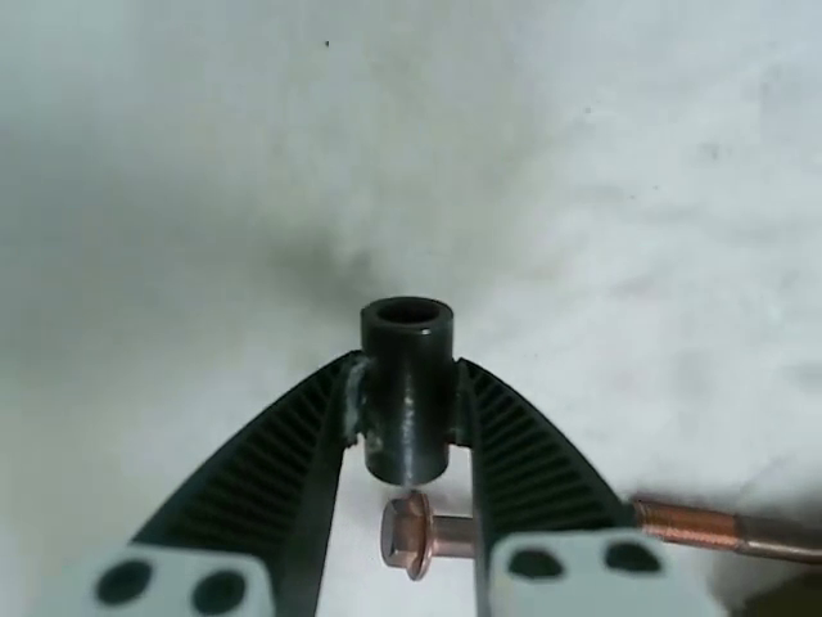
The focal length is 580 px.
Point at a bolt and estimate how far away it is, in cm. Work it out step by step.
Location: (415, 536)
Endpoints: (382, 518), (458, 557)
Size in pixels = √((458 - 382)² + (557 - 518)²) = 85 px
Physical size ≈ 2.3 cm
Depth = focal length × physical size / size in pixels = 580 × 2.3 / 85 = 15.7 cm
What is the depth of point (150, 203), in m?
0.141
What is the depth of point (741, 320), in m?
0.158
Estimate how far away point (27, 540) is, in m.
0.164
